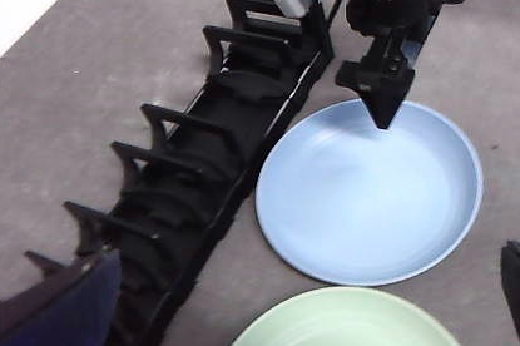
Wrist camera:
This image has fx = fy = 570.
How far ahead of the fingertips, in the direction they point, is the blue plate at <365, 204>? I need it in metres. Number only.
0.354
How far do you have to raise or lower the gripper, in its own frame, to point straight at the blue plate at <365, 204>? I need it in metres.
down: 0.159
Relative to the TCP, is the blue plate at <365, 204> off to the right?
yes
